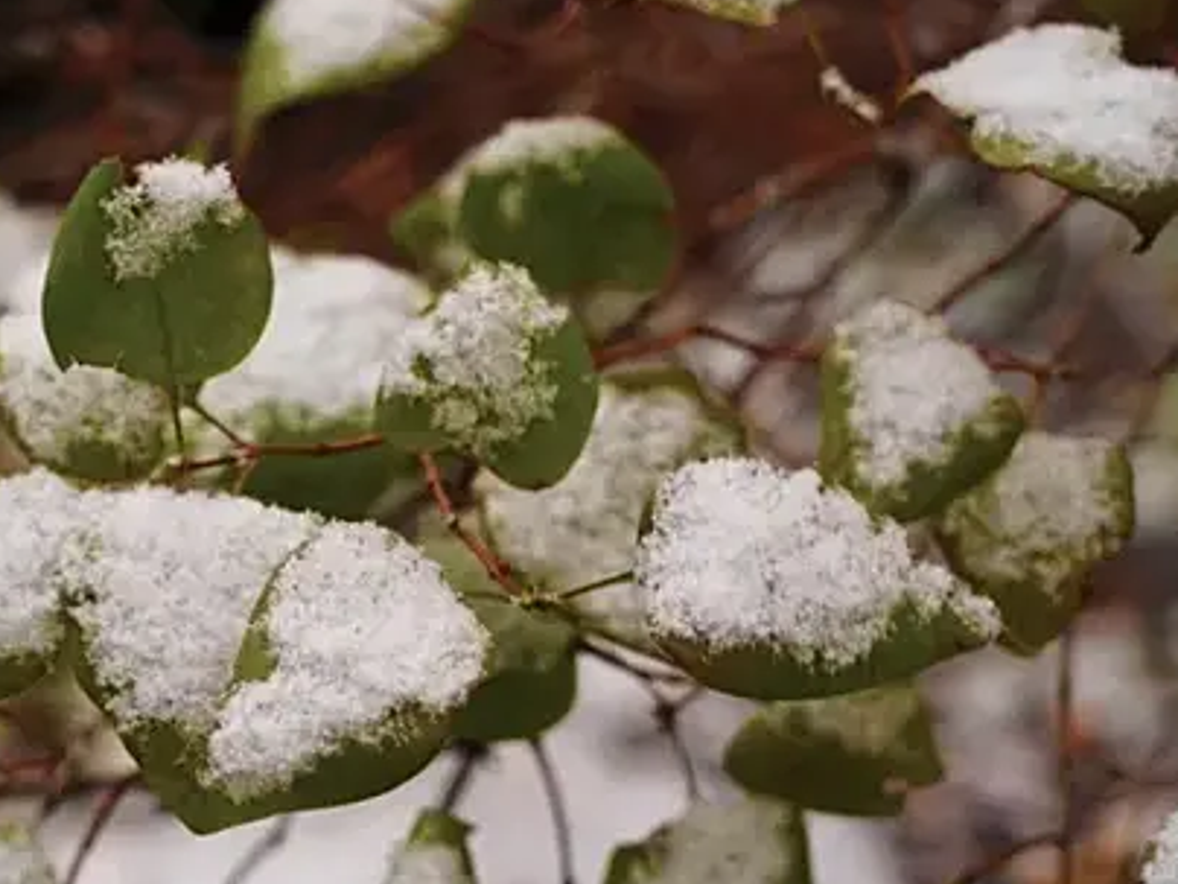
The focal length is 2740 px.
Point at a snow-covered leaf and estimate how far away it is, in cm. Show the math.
Pixel: (266, 652)
Edge pixels: (65, 590), (456, 707)
Apparent size = sqrt((456 - 65)^2 + (707 - 590)^2) = 408 px
Real size: about 4.5 cm
Depth = focal length * real size / apparent size = 2740 * 4.5 / 408 = 30.2 cm
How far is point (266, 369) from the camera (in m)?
0.36
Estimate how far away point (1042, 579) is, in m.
0.34
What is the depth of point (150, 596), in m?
0.31
